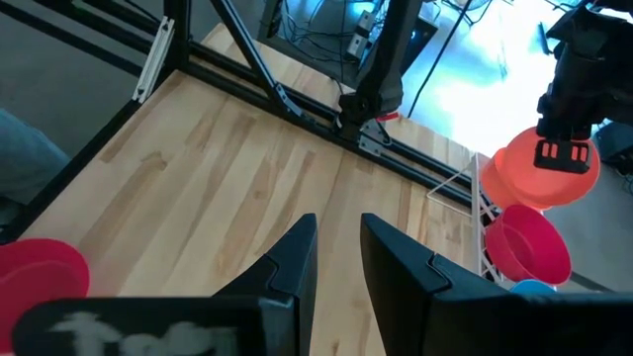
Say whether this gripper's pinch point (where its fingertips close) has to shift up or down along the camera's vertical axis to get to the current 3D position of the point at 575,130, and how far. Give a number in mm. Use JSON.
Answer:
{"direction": "up", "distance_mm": 77}

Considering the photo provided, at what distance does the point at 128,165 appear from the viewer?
50.0 cm

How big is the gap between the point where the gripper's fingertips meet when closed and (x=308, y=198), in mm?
478

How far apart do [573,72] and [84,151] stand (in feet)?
2.122

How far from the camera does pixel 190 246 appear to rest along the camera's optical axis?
0.471 meters

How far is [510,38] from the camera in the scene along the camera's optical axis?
373.8 centimetres

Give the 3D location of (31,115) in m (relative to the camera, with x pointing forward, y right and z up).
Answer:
(1.318, -1.175, 0.254)

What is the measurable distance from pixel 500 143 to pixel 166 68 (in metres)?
2.565

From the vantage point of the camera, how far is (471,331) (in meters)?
0.046

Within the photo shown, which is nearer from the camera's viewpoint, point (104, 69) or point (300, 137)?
point (300, 137)

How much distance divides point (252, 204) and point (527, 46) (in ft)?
14.669

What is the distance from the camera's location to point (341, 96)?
0.623 m

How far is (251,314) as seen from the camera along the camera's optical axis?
35 mm

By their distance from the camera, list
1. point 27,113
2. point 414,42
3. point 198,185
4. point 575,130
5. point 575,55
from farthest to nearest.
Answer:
point 414,42 → point 27,113 → point 198,185 → point 575,130 → point 575,55

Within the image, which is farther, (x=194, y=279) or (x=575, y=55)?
(x=194, y=279)

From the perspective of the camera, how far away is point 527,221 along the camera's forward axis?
19.30 inches

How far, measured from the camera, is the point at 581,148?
0.384 metres

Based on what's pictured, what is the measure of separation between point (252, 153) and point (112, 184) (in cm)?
22.7

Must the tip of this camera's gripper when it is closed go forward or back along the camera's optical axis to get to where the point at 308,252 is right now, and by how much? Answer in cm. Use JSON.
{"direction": "back", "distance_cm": 3.3}

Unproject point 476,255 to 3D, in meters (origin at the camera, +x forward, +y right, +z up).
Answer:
(0.453, 0.228, -0.112)

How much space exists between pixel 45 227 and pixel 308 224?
482 mm

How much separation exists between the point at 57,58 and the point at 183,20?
1.393 meters

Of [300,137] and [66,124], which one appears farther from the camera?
[66,124]

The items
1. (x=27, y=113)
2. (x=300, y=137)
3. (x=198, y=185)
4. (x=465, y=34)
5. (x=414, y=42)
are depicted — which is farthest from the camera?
(x=465, y=34)

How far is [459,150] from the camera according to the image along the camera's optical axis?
0.803 meters

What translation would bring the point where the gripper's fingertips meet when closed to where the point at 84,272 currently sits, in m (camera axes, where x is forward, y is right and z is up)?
(0.267, -0.282, -0.095)

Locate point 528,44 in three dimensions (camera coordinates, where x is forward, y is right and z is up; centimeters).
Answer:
(383.7, 257.2, 159.7)
